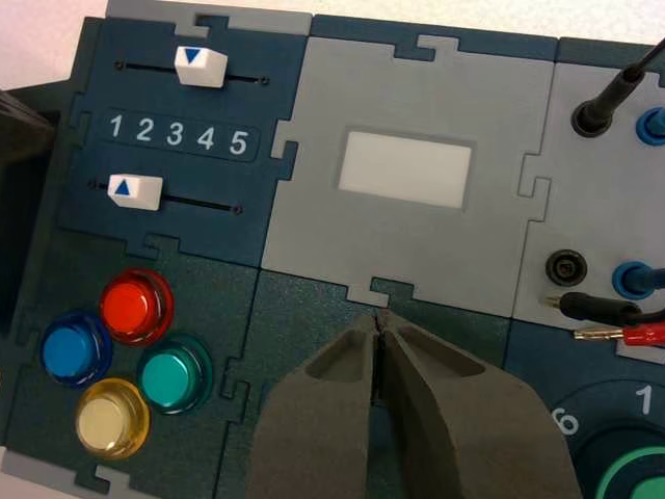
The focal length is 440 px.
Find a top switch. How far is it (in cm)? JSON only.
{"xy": [202, 64], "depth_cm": 17.4}
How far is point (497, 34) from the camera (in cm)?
17.2
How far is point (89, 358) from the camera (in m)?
0.181
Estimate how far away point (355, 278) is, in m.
0.173
